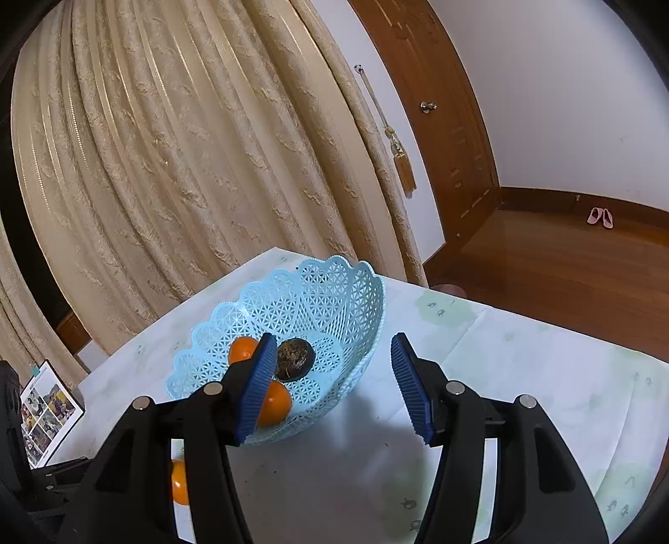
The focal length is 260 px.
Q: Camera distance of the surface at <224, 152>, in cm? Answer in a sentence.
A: The distance between the lens and the surface at <224, 152> is 69.9 centimeters.
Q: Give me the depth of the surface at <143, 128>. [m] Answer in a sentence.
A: Looking through the camera, the surface at <143, 128> is about 0.511 meters away.
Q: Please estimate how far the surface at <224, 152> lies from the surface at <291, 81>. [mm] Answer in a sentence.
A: Measured point to point, the surface at <224, 152> and the surface at <291, 81> are 343 millimeters apart.
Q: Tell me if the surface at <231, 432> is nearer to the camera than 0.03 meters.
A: no
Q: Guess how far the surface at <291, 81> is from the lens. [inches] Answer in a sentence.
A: The surface at <291, 81> lies at roughly 27.4 inches from the camera.
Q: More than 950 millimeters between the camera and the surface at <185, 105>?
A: no
